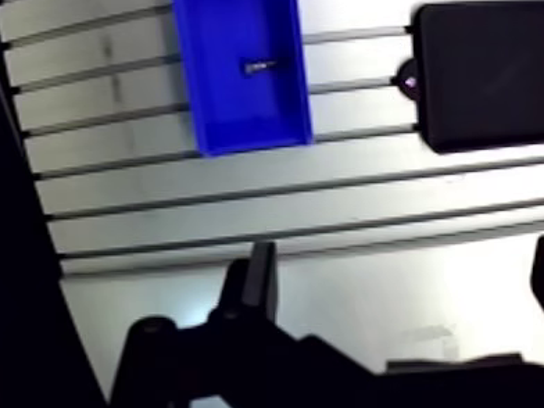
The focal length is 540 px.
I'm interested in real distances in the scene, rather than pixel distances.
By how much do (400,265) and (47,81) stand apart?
16.95 inches

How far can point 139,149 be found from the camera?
54.2 cm

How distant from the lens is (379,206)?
55.5 cm

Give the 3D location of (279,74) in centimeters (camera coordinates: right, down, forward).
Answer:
(0.7, -12.5, 50.5)

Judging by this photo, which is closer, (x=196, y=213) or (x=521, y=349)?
(x=196, y=213)

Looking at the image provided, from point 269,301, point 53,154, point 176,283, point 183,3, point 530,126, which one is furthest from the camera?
point 176,283

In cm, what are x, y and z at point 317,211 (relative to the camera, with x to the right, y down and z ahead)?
(4.7, 0.8, 56.0)

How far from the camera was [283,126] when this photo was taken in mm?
502

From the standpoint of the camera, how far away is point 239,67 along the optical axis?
50.4cm

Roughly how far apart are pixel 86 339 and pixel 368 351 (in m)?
0.348

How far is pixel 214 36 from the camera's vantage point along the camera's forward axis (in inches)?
19.42

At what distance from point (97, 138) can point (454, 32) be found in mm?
379

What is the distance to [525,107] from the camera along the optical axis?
1.649 ft

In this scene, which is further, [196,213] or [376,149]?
[196,213]

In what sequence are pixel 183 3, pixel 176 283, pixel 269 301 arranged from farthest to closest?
1. pixel 176 283
2. pixel 183 3
3. pixel 269 301

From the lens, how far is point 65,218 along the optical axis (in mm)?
579

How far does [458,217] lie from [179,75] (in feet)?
1.085

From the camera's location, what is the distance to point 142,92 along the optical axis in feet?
1.703

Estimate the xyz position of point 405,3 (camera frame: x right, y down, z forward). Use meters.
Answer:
(0.127, -0.193, 0.475)

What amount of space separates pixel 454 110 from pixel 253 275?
42.5 centimetres

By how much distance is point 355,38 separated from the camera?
493 mm

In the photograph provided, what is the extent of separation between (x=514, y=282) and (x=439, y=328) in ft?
0.342
